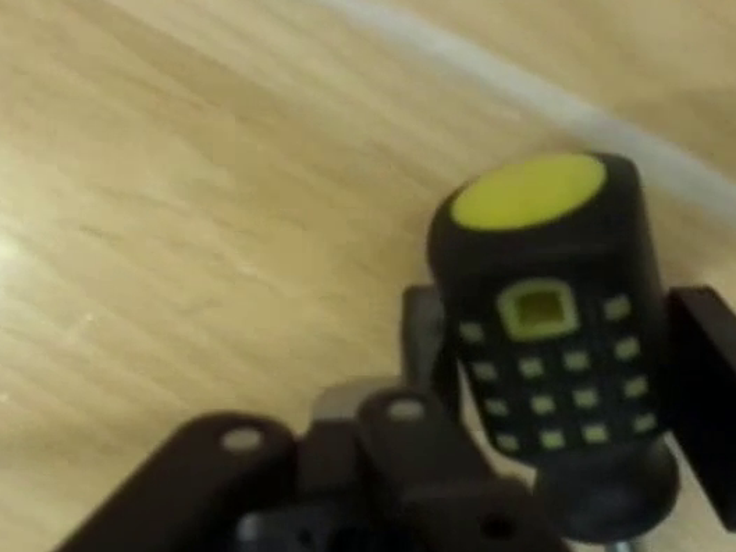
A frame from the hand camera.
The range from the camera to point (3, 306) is 18.2 centimeters.
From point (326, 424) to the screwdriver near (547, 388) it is 3.5 centimeters.
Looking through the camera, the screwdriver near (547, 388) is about 14.9 centimeters away.
